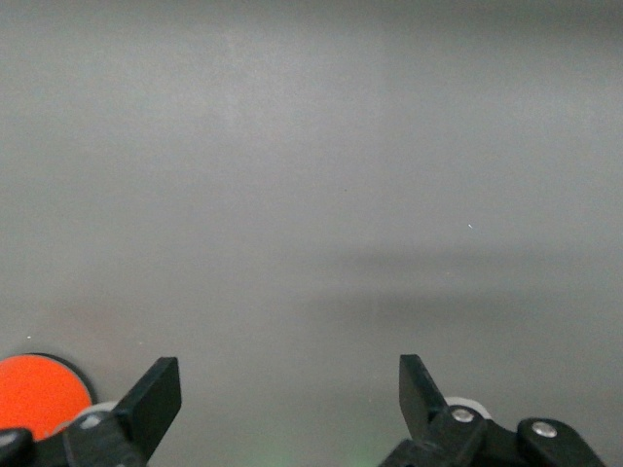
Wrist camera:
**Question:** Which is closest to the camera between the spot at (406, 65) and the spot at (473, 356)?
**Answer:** spot at (406, 65)

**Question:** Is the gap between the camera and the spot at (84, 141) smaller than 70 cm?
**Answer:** yes

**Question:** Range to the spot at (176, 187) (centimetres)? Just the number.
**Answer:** 55.9

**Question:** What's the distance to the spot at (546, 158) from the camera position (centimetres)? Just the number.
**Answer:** 53.8

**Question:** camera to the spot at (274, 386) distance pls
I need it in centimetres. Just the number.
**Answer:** 62.1

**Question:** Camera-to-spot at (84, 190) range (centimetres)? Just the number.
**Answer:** 56.3

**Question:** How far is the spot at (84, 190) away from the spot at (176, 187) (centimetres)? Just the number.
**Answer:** 14.2

